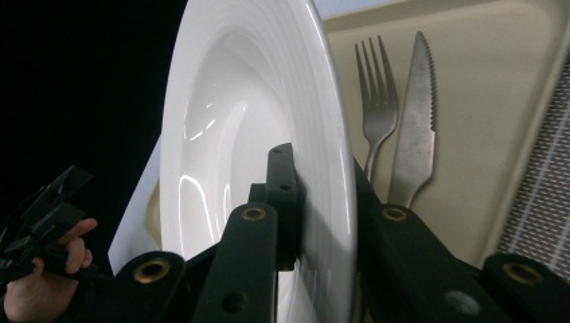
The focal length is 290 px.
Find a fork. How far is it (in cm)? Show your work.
Position in the image: (378, 94)
Edges: (364, 108), (397, 105)
Apparent span = sqrt((397 - 364)**2 + (108 - 105)**2) = 33 px
Actual span ~ 2.2 cm
Depth = focal length * actual span / apparent span = 290 * 2.2 / 33 = 19.3 cm
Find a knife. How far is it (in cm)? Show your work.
Position in the image: (416, 135)
Edges: (402, 117), (433, 123)
Apparent span = sqrt((433 - 402)**2 + (123 - 117)**2) = 32 px
Actual span ~ 1.7 cm
Depth = focal length * actual span / apparent span = 290 * 1.7 / 32 = 15.4 cm
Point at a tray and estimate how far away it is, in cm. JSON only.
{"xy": [498, 41], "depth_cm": 14.3}
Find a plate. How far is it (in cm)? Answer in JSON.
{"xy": [254, 100], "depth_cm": 16.5}
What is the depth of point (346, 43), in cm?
22.3
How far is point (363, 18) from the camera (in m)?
0.206
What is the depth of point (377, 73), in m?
0.193
